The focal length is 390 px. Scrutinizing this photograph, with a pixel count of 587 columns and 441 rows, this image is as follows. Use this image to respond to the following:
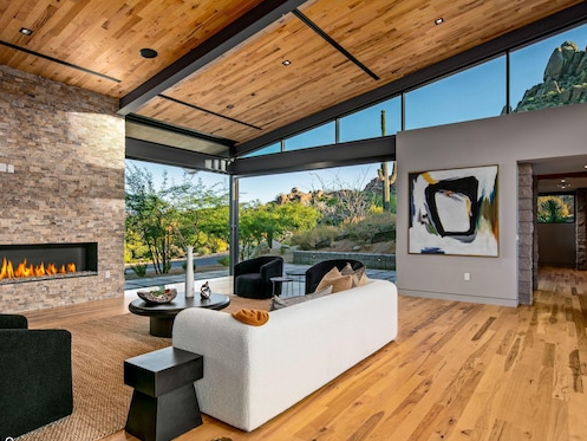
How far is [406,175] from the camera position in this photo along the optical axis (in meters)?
6.40

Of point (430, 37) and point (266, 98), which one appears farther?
point (266, 98)

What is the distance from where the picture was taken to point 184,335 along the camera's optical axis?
8.03 feet

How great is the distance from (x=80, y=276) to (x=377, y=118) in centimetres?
558

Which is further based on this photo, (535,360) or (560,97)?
(560,97)

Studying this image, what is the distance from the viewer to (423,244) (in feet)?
20.3

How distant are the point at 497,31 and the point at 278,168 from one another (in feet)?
15.1

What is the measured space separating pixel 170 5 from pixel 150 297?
120 inches

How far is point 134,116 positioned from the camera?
22.7 feet

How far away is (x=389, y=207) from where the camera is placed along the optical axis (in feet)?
28.2

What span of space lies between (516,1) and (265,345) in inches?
216

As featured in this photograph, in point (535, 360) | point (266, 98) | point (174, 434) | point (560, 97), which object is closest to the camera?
point (174, 434)

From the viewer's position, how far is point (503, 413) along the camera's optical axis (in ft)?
7.85

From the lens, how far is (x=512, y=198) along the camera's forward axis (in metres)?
5.46

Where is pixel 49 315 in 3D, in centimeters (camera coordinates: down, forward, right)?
(124, 525, -322)

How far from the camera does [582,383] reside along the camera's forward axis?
2.81 metres

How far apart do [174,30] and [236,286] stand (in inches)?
147

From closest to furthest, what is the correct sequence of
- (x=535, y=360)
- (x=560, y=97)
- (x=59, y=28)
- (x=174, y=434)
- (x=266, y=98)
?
(x=174, y=434)
(x=535, y=360)
(x=59, y=28)
(x=560, y=97)
(x=266, y=98)

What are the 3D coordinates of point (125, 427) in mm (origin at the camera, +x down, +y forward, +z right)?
(1188, 2288, -963)

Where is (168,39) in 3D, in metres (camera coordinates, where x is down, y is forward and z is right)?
(-2.19, 4.69, -1.51)

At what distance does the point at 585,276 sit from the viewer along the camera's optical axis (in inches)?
320

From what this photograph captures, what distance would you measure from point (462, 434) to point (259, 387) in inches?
46.2

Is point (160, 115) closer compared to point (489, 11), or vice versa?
point (489, 11)
